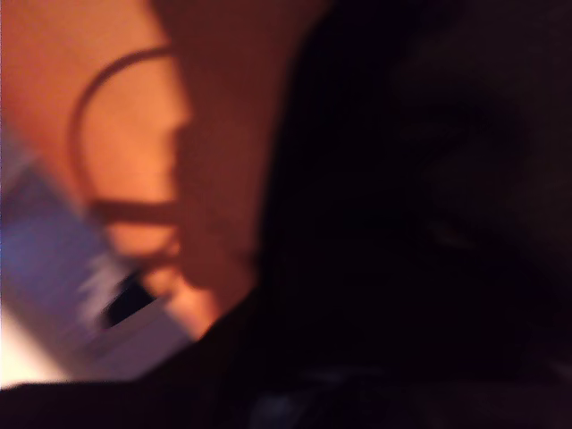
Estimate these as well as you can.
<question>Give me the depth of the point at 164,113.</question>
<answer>The point at 164,113 is at a depth of 6.9 in.</answer>
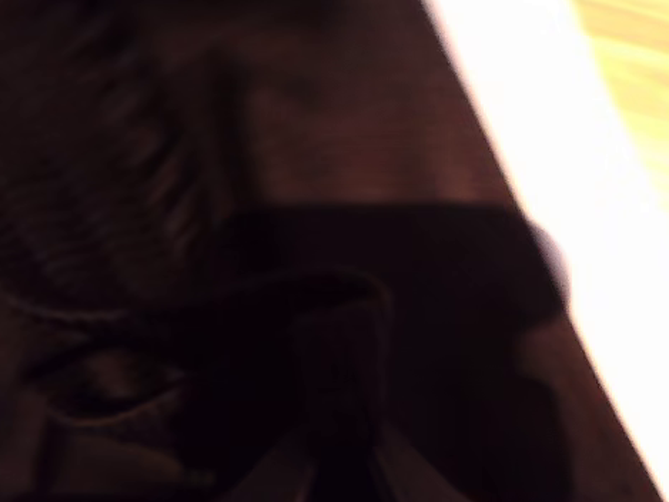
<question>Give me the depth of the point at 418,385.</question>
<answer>The point at 418,385 is at a depth of 6.1 in.</answer>
